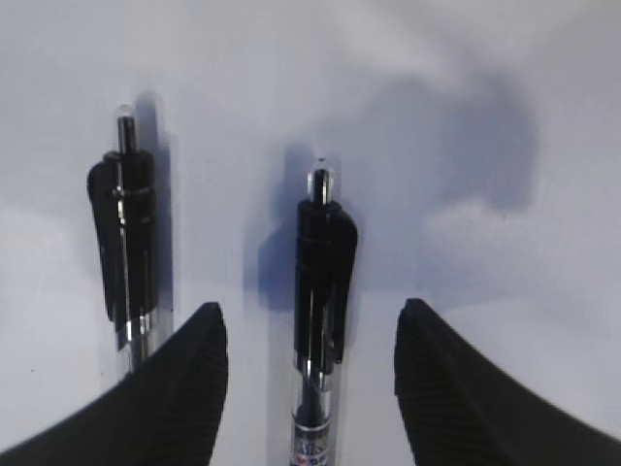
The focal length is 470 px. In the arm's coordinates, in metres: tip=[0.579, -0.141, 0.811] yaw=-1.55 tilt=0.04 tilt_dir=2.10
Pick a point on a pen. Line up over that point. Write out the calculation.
Pen: at (326, 230)
Going straight down, the gripper lands at: (308, 301)
Error right in the image ≈ 0.004 m
Error up in the image ≈ 0.020 m
Image right, in the arm's axes = (cos(yaw), sin(yaw)) = (cos(-1.55), sin(-1.55)) = (0.021, -1.000)
Image up, in the arm's axes = (-sin(yaw), cos(yaw)) = (1.000, 0.021)
Move = error right × image right + error up × image up = 0.004 × (0.021, -1.000) + 0.020 × (1.000, 0.021) = (0.020, -0.004) m
Goal = tip + move = (0.579, -0.141) + (0.020, -0.004) = (0.599, -0.145) m
Length of the move = √(0.020² + (-0.004)²) = 0.02040 m
Lined up before the move (within 0.02 m)? 0.02040 ≥ 0.02, so no
